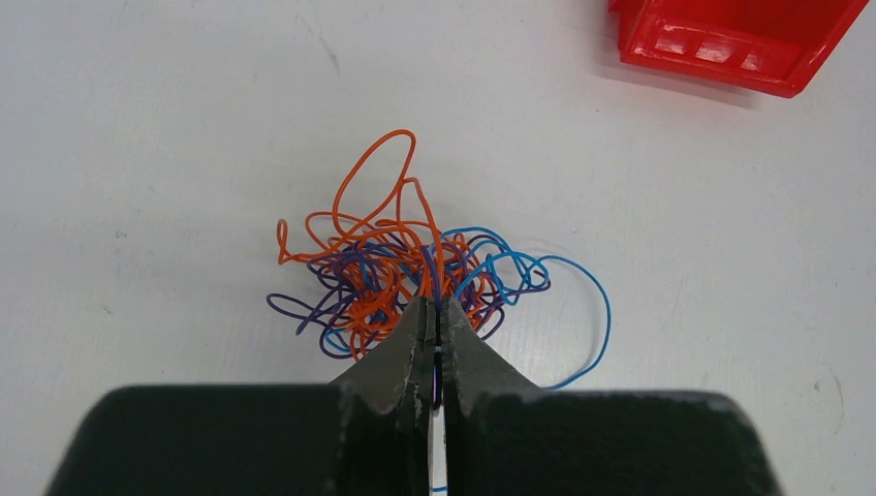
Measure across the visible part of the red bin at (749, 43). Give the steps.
Real size ≈ 12.3 cm
Edge pixels: (619, 48), (834, 48)
Size in pixels = 834 - 619 = 215 px
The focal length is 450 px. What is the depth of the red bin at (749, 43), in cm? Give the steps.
Distance from the camera = focal length * real size / size in pixels = 450 * 12.3 / 215 = 25.7 cm
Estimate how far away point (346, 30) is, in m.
0.275
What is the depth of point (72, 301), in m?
0.229
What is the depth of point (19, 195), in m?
0.234
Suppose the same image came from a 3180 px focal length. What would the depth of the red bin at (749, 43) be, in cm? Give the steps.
Distance from the camera = focal length * real size / size in pixels = 3180 * 12.3 / 215 = 181.9 cm
